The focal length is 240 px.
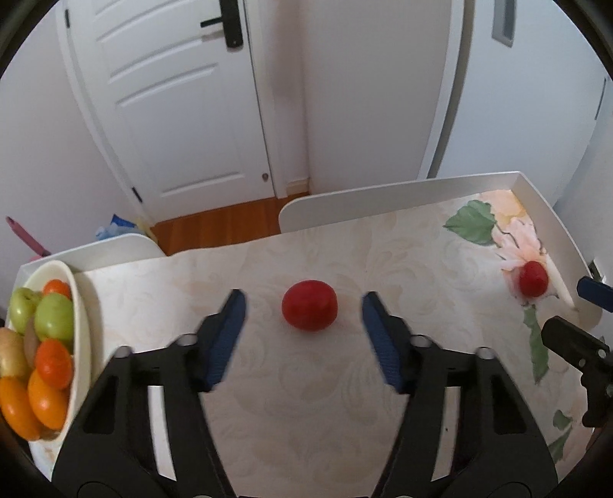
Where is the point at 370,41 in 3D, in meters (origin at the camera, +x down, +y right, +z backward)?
(-0.299, 0.101, -0.264)

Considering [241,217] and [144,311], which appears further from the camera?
[241,217]

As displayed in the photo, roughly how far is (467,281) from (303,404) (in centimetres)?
14.6

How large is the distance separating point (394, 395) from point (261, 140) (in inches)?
41.71

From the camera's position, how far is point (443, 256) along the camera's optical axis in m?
0.16

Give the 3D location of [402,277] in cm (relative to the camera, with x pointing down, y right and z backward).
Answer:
(3.1, 7.0, -15.6)

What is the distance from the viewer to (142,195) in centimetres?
104.0

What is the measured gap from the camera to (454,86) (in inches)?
6.97

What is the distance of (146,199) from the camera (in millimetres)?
1067

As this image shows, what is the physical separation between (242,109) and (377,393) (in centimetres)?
101.3

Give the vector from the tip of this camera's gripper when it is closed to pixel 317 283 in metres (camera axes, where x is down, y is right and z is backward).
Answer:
(-0.007, 0.007, -0.004)

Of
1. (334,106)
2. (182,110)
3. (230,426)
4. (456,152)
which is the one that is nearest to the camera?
(230,426)

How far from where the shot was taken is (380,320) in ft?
0.29

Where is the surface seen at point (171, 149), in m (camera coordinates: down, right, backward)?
(-0.390, -0.615, -0.905)

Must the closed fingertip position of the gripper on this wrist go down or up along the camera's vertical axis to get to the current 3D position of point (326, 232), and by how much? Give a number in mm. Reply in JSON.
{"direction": "up", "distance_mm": 36}

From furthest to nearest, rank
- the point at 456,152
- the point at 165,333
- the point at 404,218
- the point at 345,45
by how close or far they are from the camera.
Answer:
the point at 345,45 → the point at 456,152 → the point at 404,218 → the point at 165,333

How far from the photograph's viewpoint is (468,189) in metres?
0.18

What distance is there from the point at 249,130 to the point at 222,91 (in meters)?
0.22

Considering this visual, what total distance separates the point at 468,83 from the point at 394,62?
0.11 m

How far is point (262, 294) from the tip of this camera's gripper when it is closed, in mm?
38

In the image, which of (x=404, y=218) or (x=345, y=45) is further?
(x=345, y=45)

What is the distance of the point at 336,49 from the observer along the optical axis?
0.40 m

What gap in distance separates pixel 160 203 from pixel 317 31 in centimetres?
113.1

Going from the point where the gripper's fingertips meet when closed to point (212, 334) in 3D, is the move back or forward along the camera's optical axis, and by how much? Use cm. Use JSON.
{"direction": "back", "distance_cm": 5.2}

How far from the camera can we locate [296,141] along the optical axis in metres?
1.04

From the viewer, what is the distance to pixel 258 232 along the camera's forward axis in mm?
1139

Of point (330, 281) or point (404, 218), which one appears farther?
point (404, 218)
